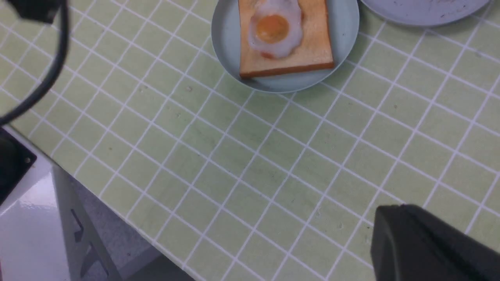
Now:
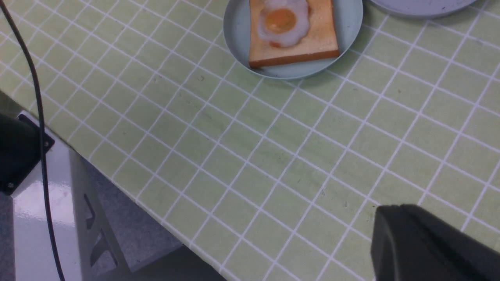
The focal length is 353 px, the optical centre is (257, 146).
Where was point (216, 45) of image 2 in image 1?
[205, 52]
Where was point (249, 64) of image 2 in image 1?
[240, 75]
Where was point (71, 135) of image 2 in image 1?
[54, 149]
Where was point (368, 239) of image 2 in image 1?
[363, 261]
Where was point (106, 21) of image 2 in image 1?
[84, 22]
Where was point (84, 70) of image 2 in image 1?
[64, 78]
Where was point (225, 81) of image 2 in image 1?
[215, 92]
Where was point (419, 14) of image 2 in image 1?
[417, 23]
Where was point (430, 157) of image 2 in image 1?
[425, 177]
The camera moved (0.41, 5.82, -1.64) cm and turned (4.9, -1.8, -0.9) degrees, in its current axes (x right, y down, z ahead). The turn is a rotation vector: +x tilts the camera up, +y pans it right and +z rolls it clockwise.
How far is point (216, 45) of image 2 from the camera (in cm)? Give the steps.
Same point in image 1: (205, 52)
Lens distortion: small
Without the rotation = (205, 52) rotated by (-4.9, 1.8, 0.9) degrees = (218, 83)
Parallax in y = 83 - 45 = 38 px
Pixels from centre = 83 - 146 = -63 px
Depth = (focal length × move down - pixels from centre × move ahead) / parallax = (353 × 5.82 - (-63) × (-1.64)) / 38 = (2054.46 - 103.32) / 38 = 1951.14 / 38 = 51.3 cm
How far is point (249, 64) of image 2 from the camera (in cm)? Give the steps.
Same point in image 1: (240, 75)
Lens distortion: small
Without the rotation = (240, 75) rotated by (-4.9, 1.8, 0.9) degrees = (252, 106)
Parallax in y = 106 - 64 = 42 px
Pixels from centre = 106 - 146 = -40 px
Depth = (focal length × move down - pixels from centre × move ahead) / parallax = (353 × 5.82 - (-40) × (-1.64)) / 42 = (2054.46 - 65.6) / 42 = 1988.86 / 42 = 47.4 cm
